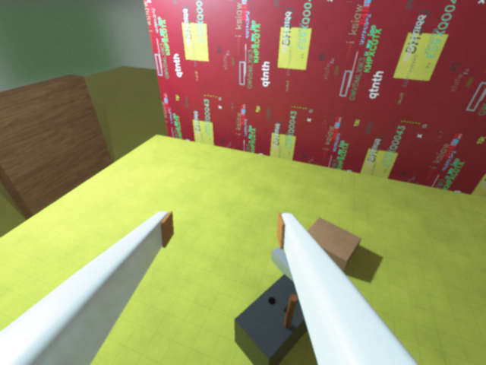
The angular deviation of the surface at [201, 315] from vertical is 90 degrees.
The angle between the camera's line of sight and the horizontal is 36 degrees.
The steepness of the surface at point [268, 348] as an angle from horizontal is 0 degrees.
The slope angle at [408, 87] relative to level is 90 degrees.
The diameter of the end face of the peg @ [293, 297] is 0.7 centimetres.
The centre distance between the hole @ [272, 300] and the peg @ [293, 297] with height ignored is 3.1 centimetres.
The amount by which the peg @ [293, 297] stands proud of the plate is 5.6 centimetres.
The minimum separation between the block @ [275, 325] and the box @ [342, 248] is 9.7 centimetres.
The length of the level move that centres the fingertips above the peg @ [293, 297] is 6.8 centimetres.
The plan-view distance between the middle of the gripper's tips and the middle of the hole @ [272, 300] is 7.4 centimetres.
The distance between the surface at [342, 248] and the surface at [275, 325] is 18.0 centimetres.
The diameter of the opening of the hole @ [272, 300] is 1.0 centimetres.
